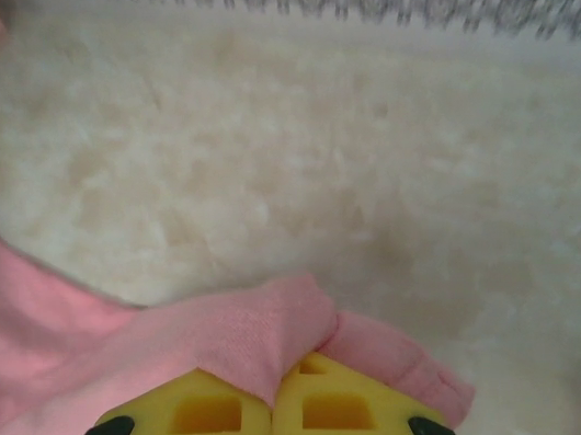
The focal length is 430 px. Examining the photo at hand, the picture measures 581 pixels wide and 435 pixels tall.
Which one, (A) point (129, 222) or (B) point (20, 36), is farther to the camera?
(B) point (20, 36)

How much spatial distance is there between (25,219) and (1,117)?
0.493 ft

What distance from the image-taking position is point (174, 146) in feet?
1.29

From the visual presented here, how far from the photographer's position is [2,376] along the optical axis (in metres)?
0.28

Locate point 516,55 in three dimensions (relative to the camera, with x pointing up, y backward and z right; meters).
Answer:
(0.148, -0.397, 0.207)

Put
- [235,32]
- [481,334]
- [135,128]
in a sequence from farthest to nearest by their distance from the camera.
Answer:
1. [235,32]
2. [135,128]
3. [481,334]

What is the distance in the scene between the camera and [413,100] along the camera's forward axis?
396 millimetres

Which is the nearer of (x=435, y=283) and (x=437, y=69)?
(x=435, y=283)

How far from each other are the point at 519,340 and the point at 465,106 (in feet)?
0.68

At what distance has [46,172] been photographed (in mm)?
391

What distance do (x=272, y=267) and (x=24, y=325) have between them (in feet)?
0.60

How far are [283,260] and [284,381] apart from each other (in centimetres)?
24.9

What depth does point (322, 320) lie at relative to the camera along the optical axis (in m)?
0.09

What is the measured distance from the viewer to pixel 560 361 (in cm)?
27.2

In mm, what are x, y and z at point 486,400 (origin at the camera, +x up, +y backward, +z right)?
(-109, -264, 117)

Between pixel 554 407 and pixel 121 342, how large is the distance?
0.27 meters

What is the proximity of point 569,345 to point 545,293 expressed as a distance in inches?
1.38

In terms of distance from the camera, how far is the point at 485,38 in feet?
1.29

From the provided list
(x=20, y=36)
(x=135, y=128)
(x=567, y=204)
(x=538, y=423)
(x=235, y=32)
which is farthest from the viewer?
(x=20, y=36)

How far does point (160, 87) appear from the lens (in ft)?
1.44

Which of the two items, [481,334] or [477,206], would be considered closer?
[481,334]

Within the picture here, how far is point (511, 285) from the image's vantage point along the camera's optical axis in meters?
0.30

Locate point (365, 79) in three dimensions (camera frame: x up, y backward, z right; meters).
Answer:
(0.133, -0.416, 0.072)
